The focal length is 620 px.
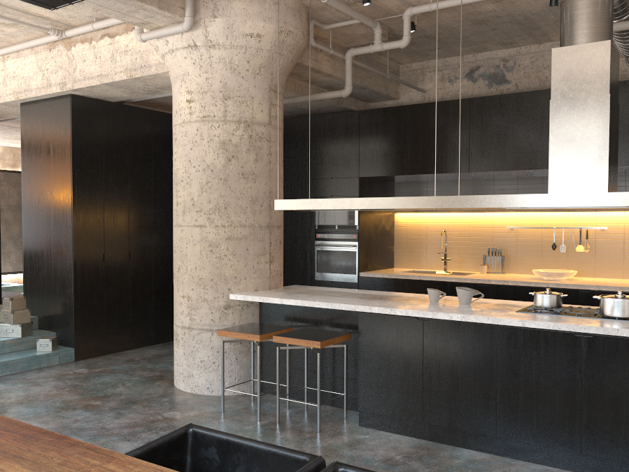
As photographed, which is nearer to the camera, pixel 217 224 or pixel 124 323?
pixel 217 224

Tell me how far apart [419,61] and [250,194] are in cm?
399

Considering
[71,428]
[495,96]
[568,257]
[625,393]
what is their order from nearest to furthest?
[625,393] < [71,428] < [495,96] < [568,257]

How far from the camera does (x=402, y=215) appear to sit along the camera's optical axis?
8.71 meters

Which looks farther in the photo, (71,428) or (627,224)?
(627,224)

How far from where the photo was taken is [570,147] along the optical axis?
4.18m

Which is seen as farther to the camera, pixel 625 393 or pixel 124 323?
pixel 124 323

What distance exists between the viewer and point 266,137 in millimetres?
5806

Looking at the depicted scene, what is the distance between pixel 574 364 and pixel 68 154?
223 inches

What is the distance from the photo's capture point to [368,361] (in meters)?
4.74

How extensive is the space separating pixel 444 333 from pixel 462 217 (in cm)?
407

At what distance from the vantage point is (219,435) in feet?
8.17

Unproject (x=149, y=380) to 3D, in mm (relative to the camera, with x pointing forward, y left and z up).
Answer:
(6199, 1654, -1451)

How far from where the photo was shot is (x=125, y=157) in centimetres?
761

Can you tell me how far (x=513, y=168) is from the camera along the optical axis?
22.4 feet

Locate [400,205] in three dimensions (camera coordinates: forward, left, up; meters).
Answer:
(4.82, -0.67, 0.24)

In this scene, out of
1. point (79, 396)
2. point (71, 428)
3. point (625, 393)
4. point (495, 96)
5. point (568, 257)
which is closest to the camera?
point (625, 393)

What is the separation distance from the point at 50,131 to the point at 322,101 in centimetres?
332

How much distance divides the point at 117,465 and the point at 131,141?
240 inches

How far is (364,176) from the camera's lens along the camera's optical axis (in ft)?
25.9

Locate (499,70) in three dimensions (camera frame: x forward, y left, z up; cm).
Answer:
(793, -235, 210)

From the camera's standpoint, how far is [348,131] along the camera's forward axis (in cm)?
801

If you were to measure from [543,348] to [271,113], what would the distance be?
10.6ft
